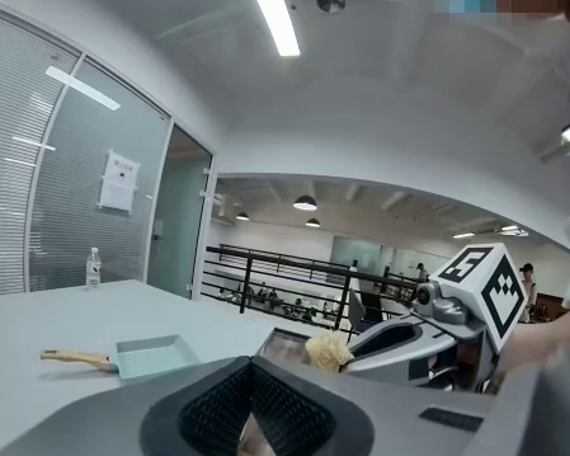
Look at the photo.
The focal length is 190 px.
### Please tell me the depth of point <182, 102> as seen from the camera. Measure in m. Round it.
Around 1.8 m.

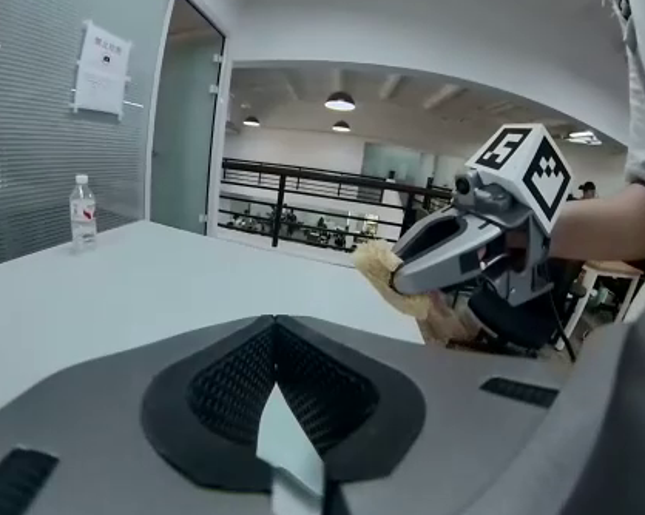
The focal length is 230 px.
### Please tell me the depth of point <229, 8> as seen from the camera. Measure in m. Round it.
Around 1.2 m.

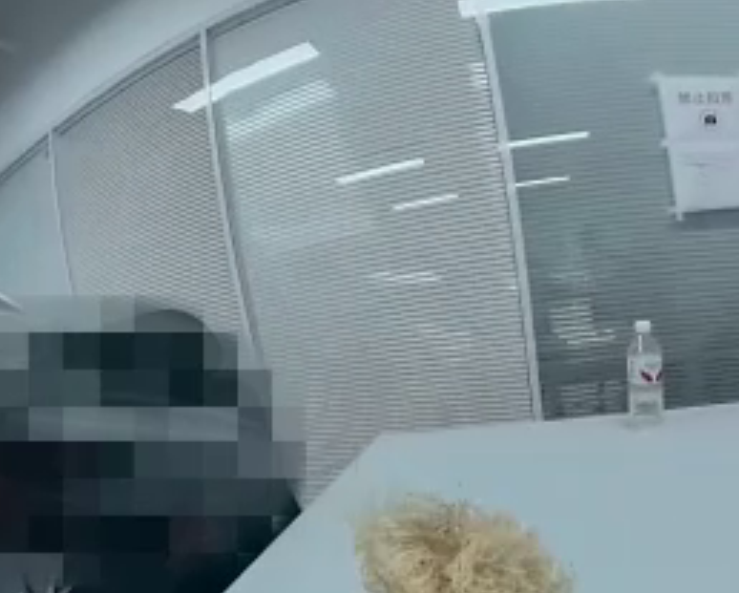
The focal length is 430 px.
### Please tell me the depth of point <645, 557> as seen from the camera. Measure in m. Round it.
Around 0.4 m.

